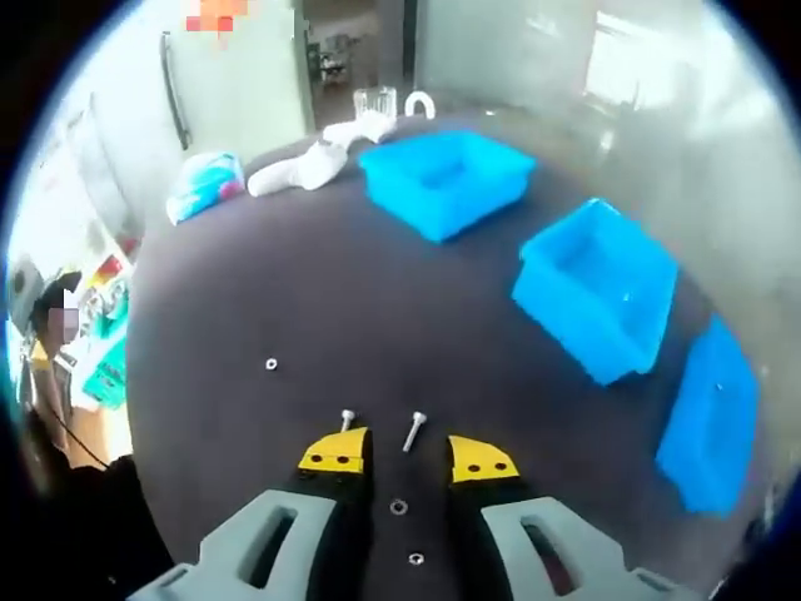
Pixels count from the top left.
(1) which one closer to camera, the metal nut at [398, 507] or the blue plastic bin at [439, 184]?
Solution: The metal nut, by the look of it.
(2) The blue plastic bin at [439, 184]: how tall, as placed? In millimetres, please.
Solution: It's 49 mm tall.
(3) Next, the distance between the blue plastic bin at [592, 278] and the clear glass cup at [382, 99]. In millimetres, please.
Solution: ~473 mm
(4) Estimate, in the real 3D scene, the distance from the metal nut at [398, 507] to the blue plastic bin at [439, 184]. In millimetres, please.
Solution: Best guess: 324 mm.
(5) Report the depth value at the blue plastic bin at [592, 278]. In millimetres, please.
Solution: Approximately 220 mm.
